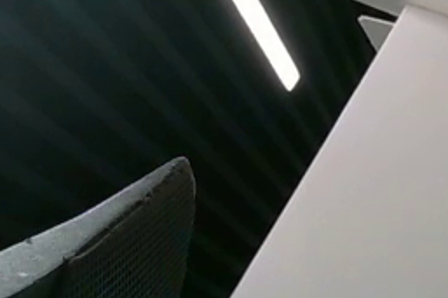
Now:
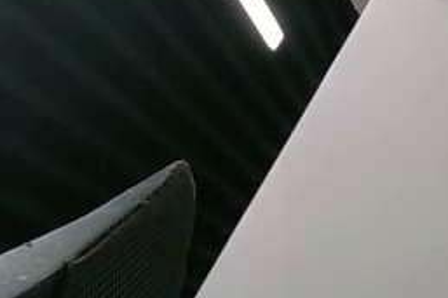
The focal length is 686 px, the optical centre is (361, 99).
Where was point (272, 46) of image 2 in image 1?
[289, 86]
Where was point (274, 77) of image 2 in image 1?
[289, 118]
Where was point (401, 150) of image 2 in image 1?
[418, 184]
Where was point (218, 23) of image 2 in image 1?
[235, 62]
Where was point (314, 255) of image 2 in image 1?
[329, 289]
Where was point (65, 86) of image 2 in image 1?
[83, 121]
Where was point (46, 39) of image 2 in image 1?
[66, 75]
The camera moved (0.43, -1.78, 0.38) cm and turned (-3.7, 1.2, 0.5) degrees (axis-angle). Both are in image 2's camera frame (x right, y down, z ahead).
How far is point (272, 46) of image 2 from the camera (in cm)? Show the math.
Same point in image 1: (289, 86)
Lens distortion: small
Without the rotation = (289, 86) rotated by (3.7, -1.2, -0.5) degrees = (274, 42)
Parallax in y = 42 - 46 = -4 px, too small to triangulate
Depth by eye ~ 319.1 cm
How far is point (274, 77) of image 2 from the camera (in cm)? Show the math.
Same point in image 1: (289, 118)
Lens distortion: small
Without the rotation = (289, 118) rotated by (3.7, -1.2, -0.5) degrees = (274, 74)
Parallax in y = 74 - 77 = -3 px, too small to triangulate
Depth by eye ~ 330.2 cm
